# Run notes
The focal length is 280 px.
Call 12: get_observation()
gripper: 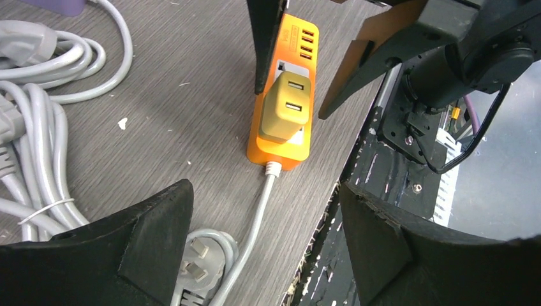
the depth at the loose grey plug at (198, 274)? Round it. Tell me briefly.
18 centimeters, roughly.

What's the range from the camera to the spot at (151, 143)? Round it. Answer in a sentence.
It's about 23 centimeters away.

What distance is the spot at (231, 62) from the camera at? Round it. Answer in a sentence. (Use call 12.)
The spot at (231, 62) sits about 28 centimeters away.

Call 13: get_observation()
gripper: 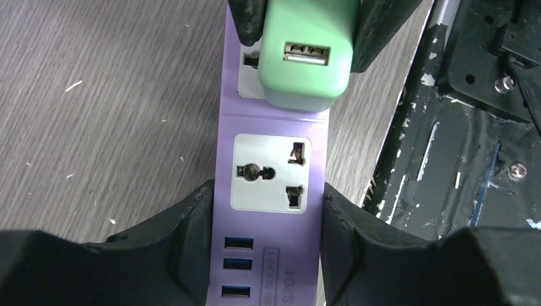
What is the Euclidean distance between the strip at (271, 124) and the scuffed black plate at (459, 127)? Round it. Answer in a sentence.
My estimate is 13 centimeters.

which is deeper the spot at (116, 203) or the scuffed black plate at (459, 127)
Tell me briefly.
The scuffed black plate at (459, 127), I'd say.

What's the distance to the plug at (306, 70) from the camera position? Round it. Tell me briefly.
Roughly 8 centimeters.

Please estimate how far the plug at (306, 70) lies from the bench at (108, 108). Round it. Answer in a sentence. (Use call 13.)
That's roughly 12 centimeters.

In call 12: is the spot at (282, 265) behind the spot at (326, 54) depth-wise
no

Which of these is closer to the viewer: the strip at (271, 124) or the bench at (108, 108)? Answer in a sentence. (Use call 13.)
I'd say the strip.

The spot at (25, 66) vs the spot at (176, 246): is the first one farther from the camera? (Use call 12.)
yes

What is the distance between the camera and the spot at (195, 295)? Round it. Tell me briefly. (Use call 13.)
About 10 centimeters from the camera.

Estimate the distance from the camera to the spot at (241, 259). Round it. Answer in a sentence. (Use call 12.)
I'd estimate 20 centimeters.

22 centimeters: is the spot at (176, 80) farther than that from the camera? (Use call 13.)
no

